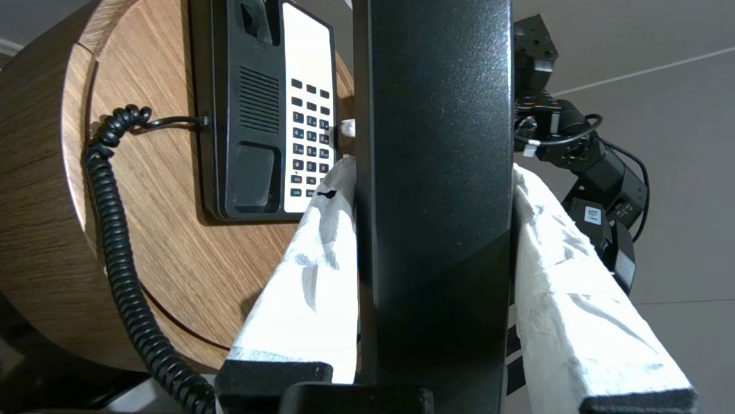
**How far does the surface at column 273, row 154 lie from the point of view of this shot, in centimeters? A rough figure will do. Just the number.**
41

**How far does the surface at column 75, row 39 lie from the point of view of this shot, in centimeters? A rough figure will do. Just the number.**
32

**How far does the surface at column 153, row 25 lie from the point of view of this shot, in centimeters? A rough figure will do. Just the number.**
37

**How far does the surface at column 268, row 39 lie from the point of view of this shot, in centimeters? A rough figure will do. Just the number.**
42

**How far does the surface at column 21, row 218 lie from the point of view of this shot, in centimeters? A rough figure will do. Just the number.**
32

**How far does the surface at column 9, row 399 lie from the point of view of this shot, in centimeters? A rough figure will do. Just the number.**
75

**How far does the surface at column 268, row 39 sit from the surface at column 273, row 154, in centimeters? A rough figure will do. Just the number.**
11

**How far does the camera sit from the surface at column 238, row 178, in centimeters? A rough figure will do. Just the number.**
38

